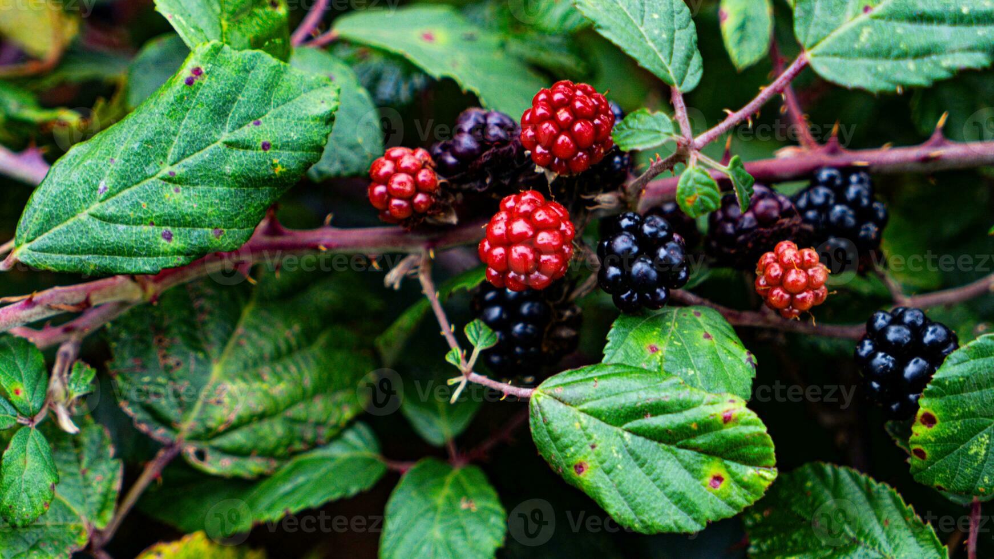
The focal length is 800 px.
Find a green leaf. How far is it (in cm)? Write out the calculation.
Pixel: (180, 168)
Opposite edges: (22, 260), (326, 81)
Apparent size = √((326 − 22)² + (260 − 81)²) = 353 px
True size ≈ 6.3 cm
Depth = focal length × true size ÷ apparent size = 800 × 6.3 ÷ 353 = 14.3 cm
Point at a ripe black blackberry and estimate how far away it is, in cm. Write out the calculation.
Pixel: (901, 357)
Opposite edges: (884, 411), (920, 309)
Apparent size = √((920 − 884)² + (411 − 309)²) = 108 px
True size ≈ 2.0 cm
Depth = focal length × true size ÷ apparent size = 800 × 2.0 ÷ 108 = 14.8 cm
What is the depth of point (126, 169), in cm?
14.2
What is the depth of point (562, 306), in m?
0.160
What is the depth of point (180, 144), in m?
0.143
